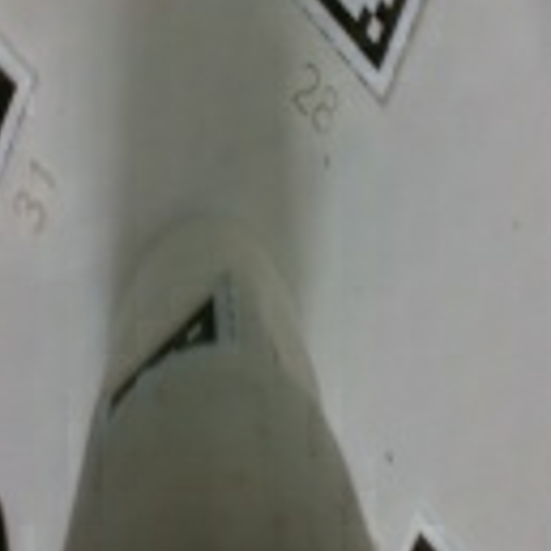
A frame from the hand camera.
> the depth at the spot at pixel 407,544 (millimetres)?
159
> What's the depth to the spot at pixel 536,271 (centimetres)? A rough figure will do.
15
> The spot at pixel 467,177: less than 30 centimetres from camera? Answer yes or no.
Yes.
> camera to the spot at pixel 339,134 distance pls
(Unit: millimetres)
145
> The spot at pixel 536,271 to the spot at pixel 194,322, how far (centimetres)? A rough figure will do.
9
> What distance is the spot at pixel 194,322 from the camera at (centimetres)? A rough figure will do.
10
